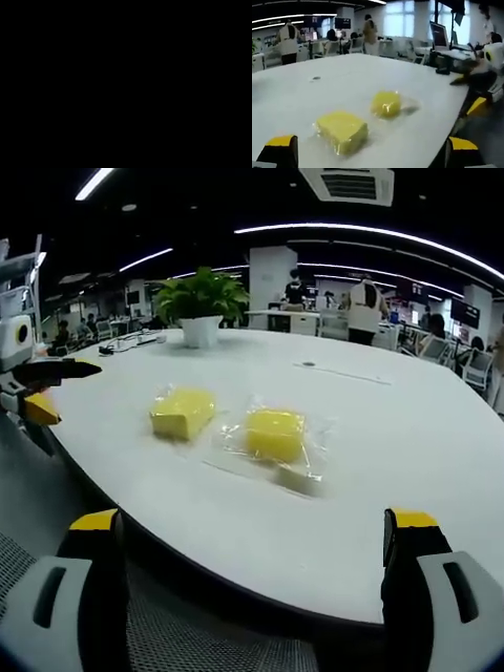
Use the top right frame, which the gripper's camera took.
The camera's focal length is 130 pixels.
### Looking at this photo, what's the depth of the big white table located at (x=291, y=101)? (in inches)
The camera is 15.2 in from the big white table located at (x=291, y=101).

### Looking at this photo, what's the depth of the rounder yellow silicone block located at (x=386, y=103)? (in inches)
The camera is 12.9 in from the rounder yellow silicone block located at (x=386, y=103).

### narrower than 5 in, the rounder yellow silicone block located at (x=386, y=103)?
yes

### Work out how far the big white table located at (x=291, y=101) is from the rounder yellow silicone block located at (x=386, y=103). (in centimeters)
The distance is about 31.9 cm.

